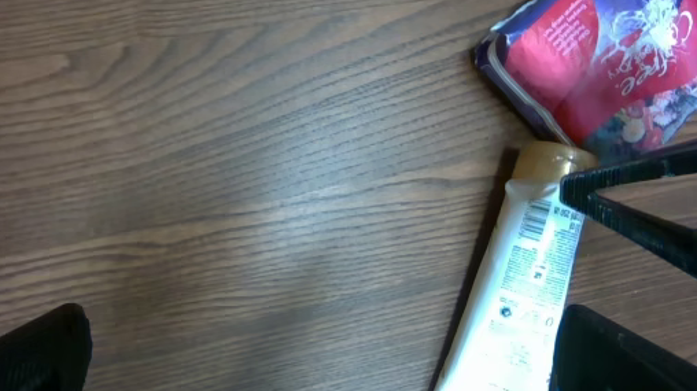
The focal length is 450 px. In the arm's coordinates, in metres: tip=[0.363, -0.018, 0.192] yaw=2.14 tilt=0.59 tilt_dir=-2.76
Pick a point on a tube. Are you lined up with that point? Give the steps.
Tube: at (500, 358)
Where the gripper would land: (276, 260)
Offset right in the picture ≈ 0.140 m
Offset up in the picture ≈ -0.059 m
Picture right, in the arm's axes = (cos(yaw), sin(yaw)) = (cos(2.14), sin(2.14)) = (-0.539, 0.842)
Picture up, in the arm's axes = (-sin(yaw), cos(yaw)) = (-0.842, -0.539)
Move = offset right × picture right + offset up × picture up = 0.140 × (-0.539, 0.842) + (-0.059) × (-0.842, -0.539) = (-0.026, 0.150) m
New position = tip + move = (0.363, -0.018) + (-0.026, 0.150) = (0.337, 0.132) m
Distance to move = √((-0.026)² + 0.150²) = 0.152 m
Lined up (within 0.02 m)? 0.152 ≥ 0.02, so no
